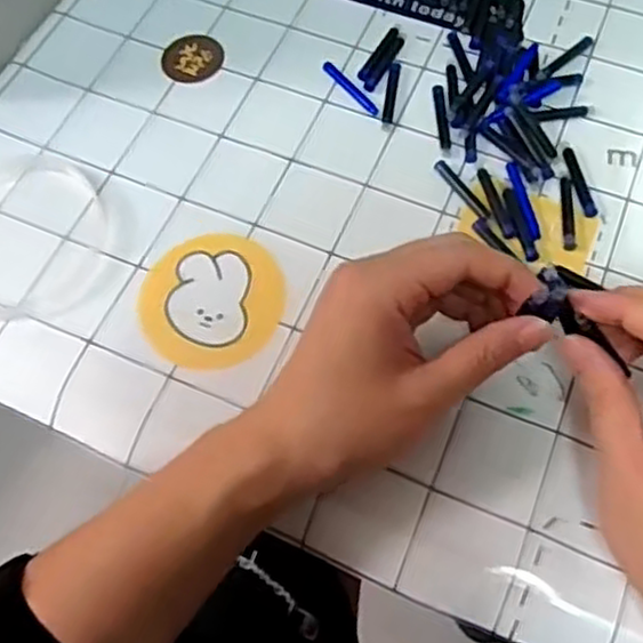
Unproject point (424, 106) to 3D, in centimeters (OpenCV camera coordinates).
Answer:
(6.4, -13.4, 48.2)

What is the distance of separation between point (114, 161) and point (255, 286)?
0.126m

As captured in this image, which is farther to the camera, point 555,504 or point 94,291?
point 94,291

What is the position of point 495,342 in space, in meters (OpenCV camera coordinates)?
(0.076, 0.008, 0.350)

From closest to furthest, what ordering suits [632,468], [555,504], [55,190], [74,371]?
[632,468]
[555,504]
[74,371]
[55,190]

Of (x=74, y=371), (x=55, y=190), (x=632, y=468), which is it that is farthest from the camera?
(x=55, y=190)

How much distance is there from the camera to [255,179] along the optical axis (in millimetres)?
470

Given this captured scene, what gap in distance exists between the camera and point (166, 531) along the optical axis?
333 millimetres

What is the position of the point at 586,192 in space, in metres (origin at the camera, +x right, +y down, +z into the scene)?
(0.153, -0.074, 0.447)

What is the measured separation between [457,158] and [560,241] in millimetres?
79

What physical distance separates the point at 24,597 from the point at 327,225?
236 millimetres

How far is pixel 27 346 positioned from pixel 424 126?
10.18 inches

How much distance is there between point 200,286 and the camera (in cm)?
44.5

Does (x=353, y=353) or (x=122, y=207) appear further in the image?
(x=122, y=207)

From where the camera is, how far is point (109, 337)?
0.436 metres

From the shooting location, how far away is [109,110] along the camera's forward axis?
50.0 centimetres

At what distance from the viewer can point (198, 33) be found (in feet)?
1.711

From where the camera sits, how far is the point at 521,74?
48.1 cm

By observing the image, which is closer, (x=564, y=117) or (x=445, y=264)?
(x=445, y=264)

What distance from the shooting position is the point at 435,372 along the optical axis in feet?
1.110

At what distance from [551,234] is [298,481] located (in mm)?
205

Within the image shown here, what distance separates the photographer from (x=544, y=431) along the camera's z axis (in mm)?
399

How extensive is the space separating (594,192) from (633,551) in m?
0.209
